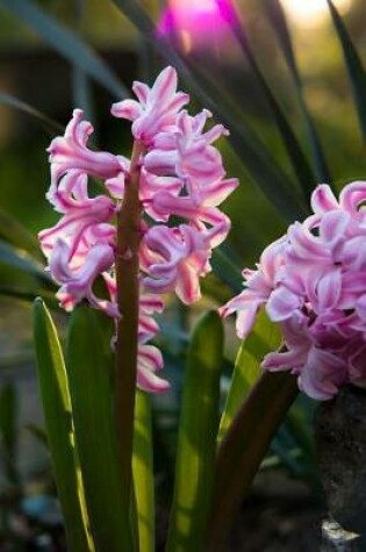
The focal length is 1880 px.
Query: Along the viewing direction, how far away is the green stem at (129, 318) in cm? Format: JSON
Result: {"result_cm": 70.1}
